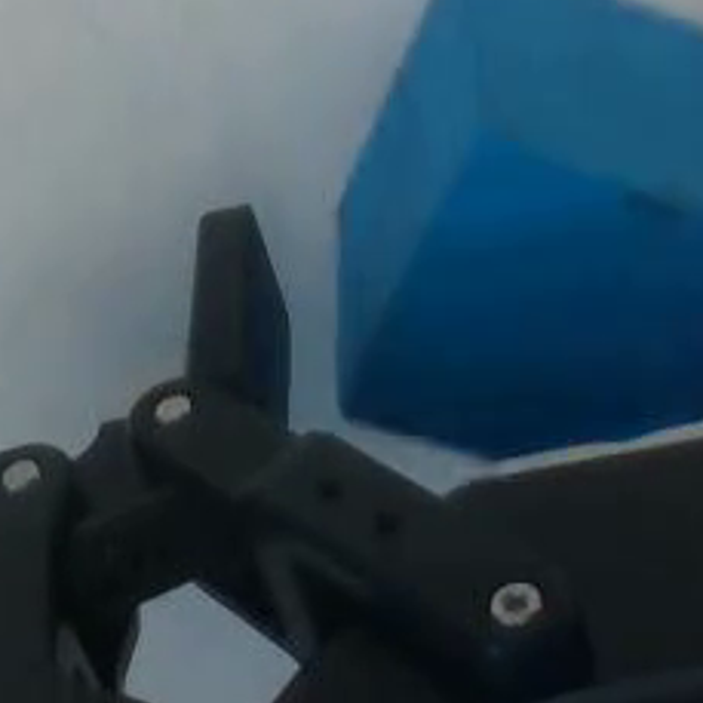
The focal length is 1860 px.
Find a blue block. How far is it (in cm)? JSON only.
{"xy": [578, 225], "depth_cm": 23.0}
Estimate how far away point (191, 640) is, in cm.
35.6
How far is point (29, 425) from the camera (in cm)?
31.9
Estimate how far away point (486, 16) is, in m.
0.24
